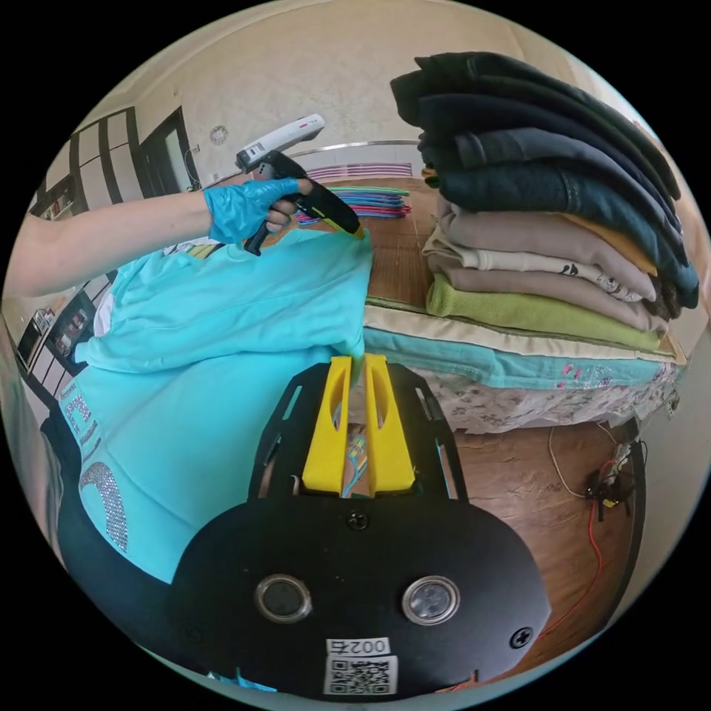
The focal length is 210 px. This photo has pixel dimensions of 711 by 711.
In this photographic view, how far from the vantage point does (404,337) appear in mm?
272

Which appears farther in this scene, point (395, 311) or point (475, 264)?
point (395, 311)

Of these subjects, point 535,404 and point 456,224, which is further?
point 535,404

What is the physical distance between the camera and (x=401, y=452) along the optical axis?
6.8cm

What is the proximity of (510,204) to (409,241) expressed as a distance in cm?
36.0

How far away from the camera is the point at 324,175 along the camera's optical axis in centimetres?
169.8

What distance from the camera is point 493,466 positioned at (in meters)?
0.65

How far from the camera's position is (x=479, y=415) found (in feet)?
1.36

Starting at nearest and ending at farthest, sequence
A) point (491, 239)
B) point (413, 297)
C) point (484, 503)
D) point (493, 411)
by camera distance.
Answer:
point (491, 239) → point (413, 297) → point (493, 411) → point (484, 503)

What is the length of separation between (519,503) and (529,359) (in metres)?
0.72

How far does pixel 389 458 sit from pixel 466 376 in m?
0.28

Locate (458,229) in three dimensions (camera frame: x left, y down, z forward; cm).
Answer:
(-11.9, -15.3, 19.8)

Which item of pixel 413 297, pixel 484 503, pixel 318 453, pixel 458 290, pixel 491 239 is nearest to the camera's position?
pixel 318 453

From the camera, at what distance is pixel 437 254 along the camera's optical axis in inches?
11.73

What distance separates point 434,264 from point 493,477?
805mm

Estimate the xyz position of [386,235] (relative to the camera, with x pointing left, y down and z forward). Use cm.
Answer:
(-7.5, -31.7, 47.5)

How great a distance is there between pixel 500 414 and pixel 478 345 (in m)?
0.23

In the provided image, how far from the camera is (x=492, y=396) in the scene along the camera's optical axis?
1.123 feet

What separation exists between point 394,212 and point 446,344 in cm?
54.6

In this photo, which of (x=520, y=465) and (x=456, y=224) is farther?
(x=520, y=465)

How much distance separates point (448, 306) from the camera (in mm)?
252

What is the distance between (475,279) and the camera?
9.08 inches

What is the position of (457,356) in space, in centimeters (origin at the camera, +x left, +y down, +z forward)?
(-14.1, -0.4, 27.4)
